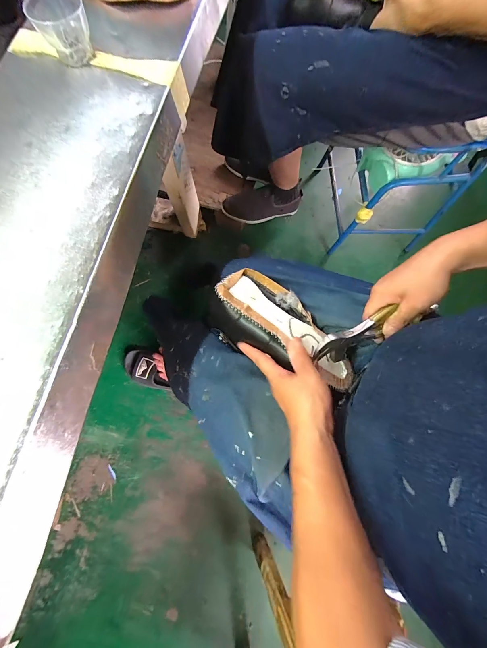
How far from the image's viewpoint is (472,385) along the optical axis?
0.20 meters

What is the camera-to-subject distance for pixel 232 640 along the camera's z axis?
802 millimetres

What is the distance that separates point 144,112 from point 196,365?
0.35 meters

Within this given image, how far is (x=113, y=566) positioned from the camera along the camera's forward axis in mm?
830

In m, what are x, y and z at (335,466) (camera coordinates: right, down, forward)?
(0.097, 0.149, 0.292)

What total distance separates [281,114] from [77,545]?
122.3 centimetres

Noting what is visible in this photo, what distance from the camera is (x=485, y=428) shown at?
0.19 metres

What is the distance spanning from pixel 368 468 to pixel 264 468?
14.1 centimetres

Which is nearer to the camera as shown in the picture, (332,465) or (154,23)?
(332,465)

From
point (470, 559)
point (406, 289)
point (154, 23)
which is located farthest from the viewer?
point (154, 23)

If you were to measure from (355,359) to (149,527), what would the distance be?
31.73 inches

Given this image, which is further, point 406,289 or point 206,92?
point 206,92

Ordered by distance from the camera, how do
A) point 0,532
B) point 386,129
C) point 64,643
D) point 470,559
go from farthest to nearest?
point 64,643, point 386,129, point 0,532, point 470,559

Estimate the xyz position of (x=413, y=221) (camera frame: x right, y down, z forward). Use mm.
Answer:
(651, -395, 1016)

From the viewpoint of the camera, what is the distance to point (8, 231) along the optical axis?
30.5 cm

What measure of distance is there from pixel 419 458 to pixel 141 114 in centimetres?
46.5

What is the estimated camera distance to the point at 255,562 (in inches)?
32.22

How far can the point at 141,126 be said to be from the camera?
329mm

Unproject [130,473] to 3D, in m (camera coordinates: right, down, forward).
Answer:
(-0.344, 0.453, 0.865)

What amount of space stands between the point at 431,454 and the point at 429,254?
234mm

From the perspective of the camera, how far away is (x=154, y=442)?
89.3cm

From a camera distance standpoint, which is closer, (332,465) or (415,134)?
(332,465)

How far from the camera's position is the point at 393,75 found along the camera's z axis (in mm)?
433
